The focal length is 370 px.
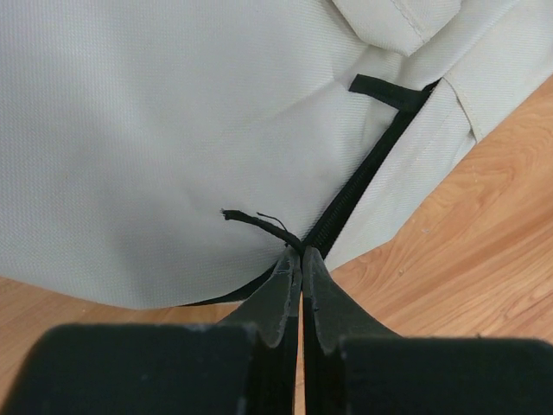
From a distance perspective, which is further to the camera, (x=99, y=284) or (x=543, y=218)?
(x=543, y=218)

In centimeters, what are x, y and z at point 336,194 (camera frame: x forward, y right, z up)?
(18.0, 2.9, 0.6)

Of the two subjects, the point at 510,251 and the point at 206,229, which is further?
the point at 510,251

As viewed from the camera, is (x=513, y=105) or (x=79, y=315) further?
(x=513, y=105)

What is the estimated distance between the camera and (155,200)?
0.160 meters

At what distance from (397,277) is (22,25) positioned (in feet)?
0.656

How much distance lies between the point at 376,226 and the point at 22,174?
0.487 feet

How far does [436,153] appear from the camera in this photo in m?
0.181

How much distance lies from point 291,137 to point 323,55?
38 millimetres

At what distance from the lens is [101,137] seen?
0.149 metres

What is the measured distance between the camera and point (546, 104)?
0.724ft

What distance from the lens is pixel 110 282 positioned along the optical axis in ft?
0.531

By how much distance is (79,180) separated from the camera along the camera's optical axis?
150 mm

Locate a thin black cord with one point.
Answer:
(256, 221)

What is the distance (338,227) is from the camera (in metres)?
0.174

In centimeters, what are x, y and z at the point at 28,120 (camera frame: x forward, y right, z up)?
(14.2, -9.0, 3.1)

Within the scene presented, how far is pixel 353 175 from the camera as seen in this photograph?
176 millimetres

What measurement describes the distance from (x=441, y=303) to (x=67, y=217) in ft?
0.658
